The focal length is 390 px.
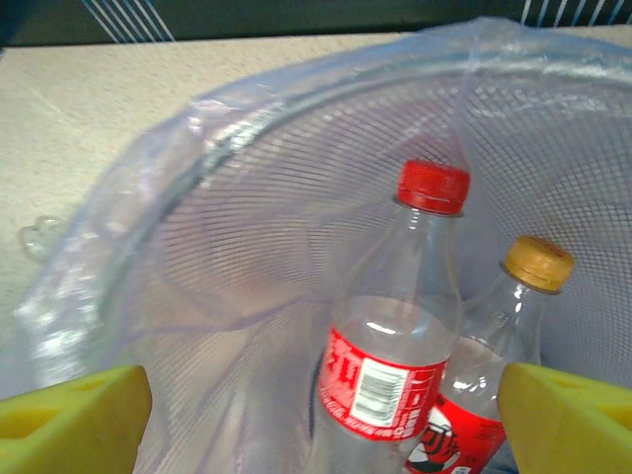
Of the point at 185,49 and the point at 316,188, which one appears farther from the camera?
the point at 185,49

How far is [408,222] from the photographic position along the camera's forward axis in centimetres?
17.3

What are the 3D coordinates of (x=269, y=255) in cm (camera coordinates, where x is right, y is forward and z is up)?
(-2.6, 20.8, -0.8)

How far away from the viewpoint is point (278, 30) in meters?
0.546

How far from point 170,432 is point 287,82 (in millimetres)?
155

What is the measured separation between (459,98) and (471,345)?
0.127 m

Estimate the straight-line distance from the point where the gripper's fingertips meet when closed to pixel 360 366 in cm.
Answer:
8.8

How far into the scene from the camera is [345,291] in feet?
0.618

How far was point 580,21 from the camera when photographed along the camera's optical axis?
0.443 metres

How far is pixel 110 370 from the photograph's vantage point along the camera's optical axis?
0.281 feet

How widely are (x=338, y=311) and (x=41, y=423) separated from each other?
133mm

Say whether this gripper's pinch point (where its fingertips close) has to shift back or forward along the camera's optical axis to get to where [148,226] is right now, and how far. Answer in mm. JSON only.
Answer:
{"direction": "forward", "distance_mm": 49}

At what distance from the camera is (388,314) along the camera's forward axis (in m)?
0.172

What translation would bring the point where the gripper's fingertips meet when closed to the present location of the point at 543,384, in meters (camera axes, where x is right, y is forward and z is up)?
(0.044, -0.017, 0.006)

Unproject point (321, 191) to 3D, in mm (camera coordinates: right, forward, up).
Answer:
(2, 192, 25)

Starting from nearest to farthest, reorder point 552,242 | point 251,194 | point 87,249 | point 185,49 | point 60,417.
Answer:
point 60,417, point 87,249, point 251,194, point 552,242, point 185,49

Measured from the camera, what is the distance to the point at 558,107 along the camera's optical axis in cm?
13.5

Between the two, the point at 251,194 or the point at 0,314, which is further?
the point at 0,314

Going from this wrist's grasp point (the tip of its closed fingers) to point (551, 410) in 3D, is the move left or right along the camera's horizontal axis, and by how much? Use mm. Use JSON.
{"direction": "right", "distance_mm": 44}

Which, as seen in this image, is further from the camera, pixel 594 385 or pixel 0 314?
pixel 0 314

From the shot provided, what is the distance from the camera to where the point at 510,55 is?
0.131 m

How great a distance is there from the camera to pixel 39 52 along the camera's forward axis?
0.680 meters

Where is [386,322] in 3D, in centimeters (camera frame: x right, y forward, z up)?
(3.1, 17.1, -3.6)

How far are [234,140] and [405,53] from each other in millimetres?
71

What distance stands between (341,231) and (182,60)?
495 mm

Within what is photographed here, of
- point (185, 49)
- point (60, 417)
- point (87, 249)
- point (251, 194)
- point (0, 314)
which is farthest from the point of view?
point (185, 49)

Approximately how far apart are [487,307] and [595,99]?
4.54 inches
